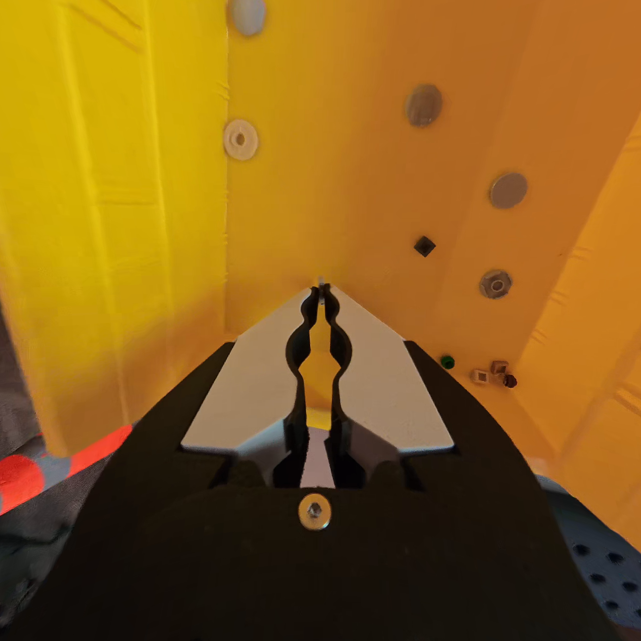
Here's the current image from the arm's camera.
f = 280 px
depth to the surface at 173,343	141 mm
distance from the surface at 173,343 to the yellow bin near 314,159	116 mm
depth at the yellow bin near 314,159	141 mm
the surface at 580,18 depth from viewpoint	108 mm
